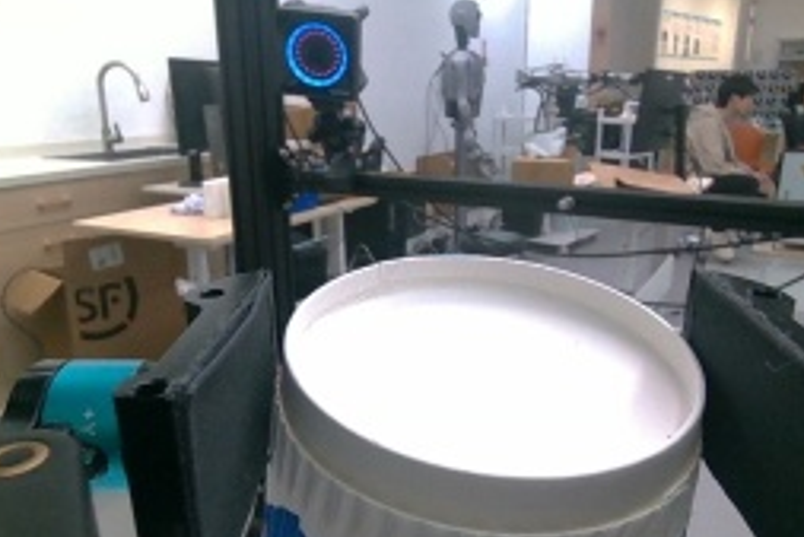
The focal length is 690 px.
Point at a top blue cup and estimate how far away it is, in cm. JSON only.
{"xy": [484, 459], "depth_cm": 7.7}
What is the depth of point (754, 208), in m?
0.885
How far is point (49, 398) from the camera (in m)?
0.082
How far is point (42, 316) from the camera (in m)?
2.417
